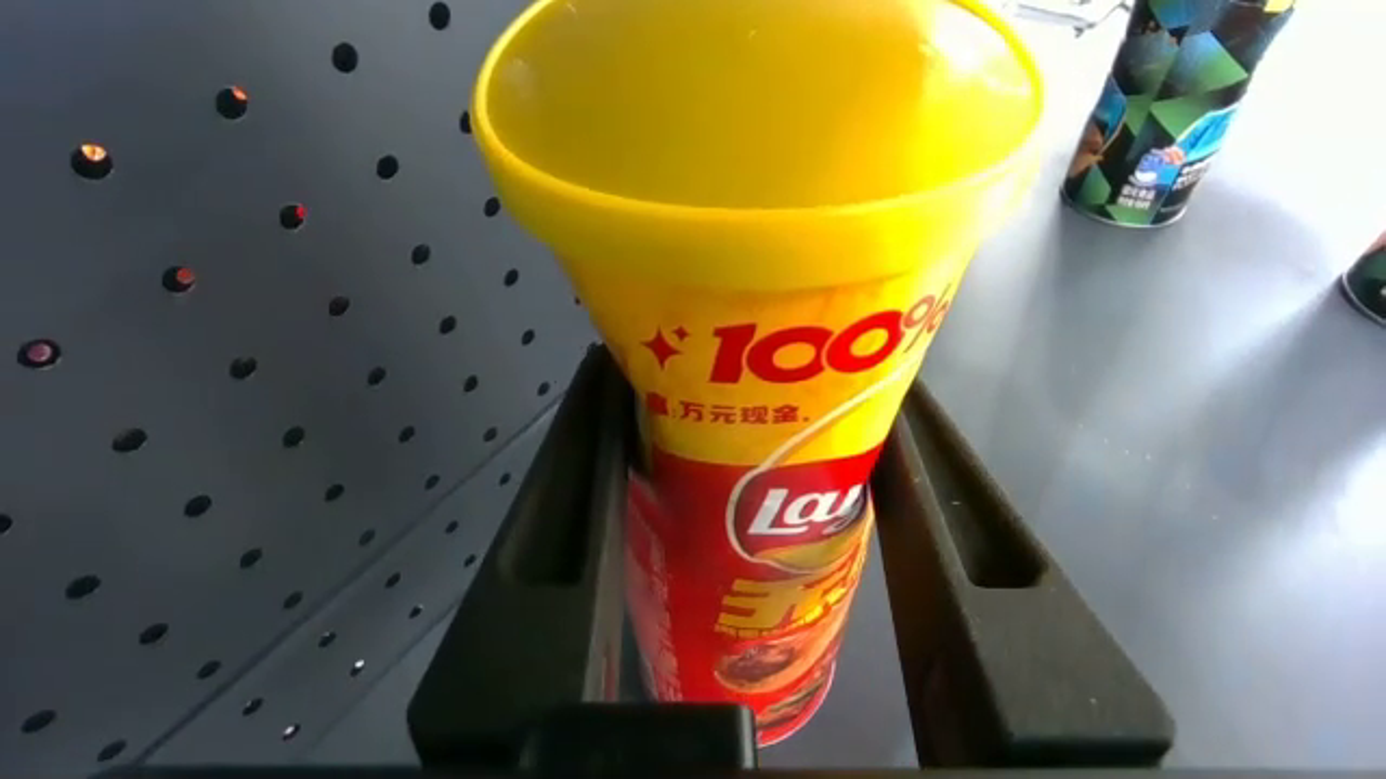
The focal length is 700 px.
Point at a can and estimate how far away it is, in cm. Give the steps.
Location: (1196, 44)
Edge pixels: (1112, 67), (1227, 128)
Size in pixels = √((1227 - 1112)² + (128 - 67)²) = 130 px
Physical size ≈ 6.3 cm
Distance from the camera = focal length · physical size / size in pixels = 700 · 6.3 / 130 = 33.9 cm
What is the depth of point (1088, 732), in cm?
6.1
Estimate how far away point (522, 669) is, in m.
0.066
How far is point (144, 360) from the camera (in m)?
0.151
